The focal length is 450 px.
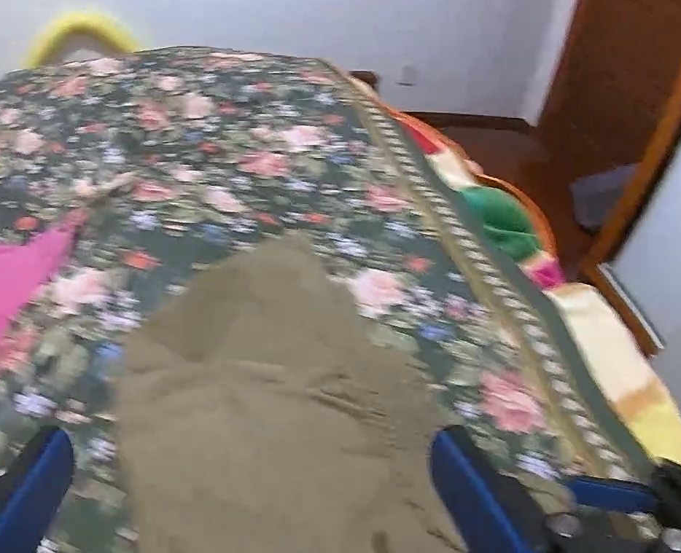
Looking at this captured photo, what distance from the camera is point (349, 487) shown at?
22.1cm

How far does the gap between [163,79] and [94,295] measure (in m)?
0.467

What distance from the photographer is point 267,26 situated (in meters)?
1.379

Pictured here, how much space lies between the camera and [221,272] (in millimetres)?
331

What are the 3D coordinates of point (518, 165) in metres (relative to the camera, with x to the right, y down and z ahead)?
(0.866, -0.532, 1.993)

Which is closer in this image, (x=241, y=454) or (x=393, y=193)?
(x=241, y=454)

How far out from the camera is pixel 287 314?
1.032ft

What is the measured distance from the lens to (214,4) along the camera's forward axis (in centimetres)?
124.0

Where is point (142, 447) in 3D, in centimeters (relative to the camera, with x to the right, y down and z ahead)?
(-10.8, 9.6, 21.9)

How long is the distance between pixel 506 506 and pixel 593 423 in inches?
11.79

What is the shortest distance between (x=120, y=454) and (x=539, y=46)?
246.9cm

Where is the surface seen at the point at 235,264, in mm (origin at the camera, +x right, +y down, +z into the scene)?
(-81, -10, 339)

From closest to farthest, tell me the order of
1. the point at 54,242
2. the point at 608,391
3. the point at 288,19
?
the point at 608,391 → the point at 54,242 → the point at 288,19

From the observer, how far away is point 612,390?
338mm

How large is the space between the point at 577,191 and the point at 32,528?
80.93 inches

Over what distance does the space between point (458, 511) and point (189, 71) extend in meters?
0.716

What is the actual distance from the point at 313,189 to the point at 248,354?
28.7cm

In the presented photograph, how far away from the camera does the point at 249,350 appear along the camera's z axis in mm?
285

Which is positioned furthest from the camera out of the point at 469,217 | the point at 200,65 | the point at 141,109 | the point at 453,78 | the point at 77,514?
the point at 453,78

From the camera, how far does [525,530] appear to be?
0.228 feet

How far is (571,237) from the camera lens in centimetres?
167.9

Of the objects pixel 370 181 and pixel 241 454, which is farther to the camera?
pixel 370 181
